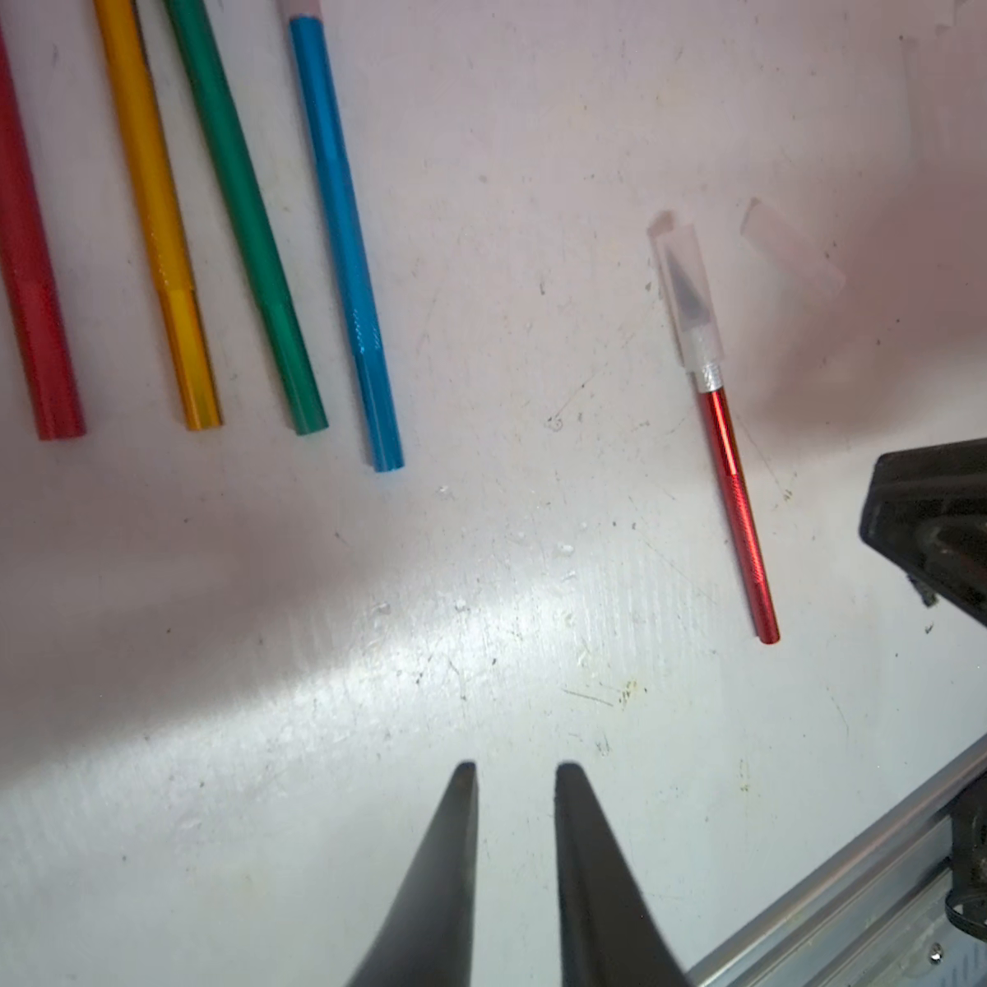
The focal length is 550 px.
Up or down relative to the camera picture to get the arm pointing at the translucent whitish plastic cap located at [674, 241]?
up
Operator check: the translucent whitish plastic cap located at [674, 241] left or right of TCP?
right
Distance of the translucent whitish plastic cap located at [674, 241] from the lens (centimeters)?
16.3
